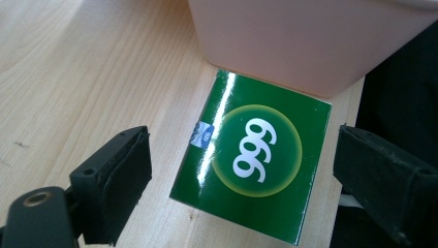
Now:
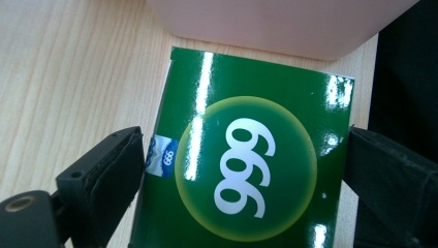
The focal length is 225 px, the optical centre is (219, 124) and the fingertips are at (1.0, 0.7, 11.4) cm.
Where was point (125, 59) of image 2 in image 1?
[170, 75]
